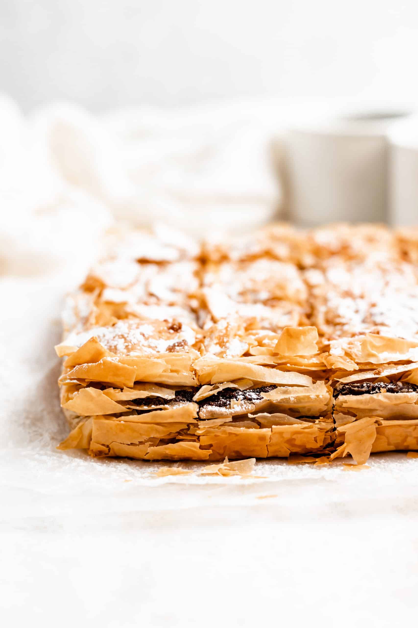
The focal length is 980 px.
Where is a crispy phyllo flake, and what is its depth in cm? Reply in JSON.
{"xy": [92, 403], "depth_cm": 39.1}
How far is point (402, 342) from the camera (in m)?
0.397
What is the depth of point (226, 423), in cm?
39.3
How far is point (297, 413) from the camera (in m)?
0.396
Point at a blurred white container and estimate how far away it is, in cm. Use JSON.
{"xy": [340, 169], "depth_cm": 69.8}
